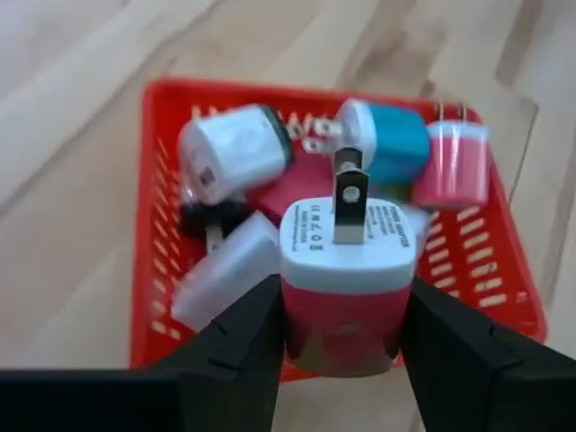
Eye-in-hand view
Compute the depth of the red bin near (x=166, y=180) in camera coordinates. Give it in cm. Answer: 14.5 centimetres
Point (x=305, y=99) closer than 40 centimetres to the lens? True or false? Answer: True
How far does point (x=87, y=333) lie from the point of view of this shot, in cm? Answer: 16.2 centimetres
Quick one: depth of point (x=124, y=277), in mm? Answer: 174 millimetres
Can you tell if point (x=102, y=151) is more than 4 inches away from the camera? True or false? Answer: True
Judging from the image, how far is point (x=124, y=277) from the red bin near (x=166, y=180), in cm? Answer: 5.6 centimetres
